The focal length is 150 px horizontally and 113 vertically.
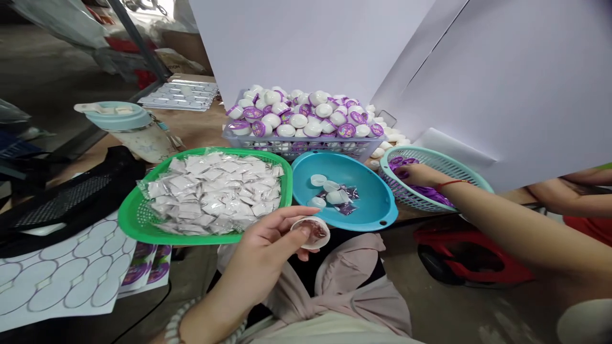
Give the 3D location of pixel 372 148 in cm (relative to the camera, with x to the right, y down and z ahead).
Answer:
(20.0, -9.9, 44.3)

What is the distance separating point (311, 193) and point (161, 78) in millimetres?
1062

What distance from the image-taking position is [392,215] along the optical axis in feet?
0.969

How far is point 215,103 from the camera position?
70.4cm

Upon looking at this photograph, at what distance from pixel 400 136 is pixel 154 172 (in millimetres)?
830

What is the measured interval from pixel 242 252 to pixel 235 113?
1.216 feet

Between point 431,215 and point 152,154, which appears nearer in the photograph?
point 152,154

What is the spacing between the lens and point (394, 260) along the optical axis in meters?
1.033

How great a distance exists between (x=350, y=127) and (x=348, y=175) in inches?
6.74

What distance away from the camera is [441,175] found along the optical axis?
382mm

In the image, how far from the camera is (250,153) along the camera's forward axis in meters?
0.376

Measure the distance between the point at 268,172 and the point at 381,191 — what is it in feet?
0.945

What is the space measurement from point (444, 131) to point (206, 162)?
2.922ft

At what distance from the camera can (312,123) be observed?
345 mm

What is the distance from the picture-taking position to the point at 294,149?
41.7cm

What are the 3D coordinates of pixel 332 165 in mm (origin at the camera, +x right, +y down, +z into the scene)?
(81, -33, 436)

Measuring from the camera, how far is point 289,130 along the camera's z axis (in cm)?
35.9

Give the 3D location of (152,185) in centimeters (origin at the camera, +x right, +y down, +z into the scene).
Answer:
(-27.8, 2.8, 27.3)

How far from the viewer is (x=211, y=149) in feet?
1.172
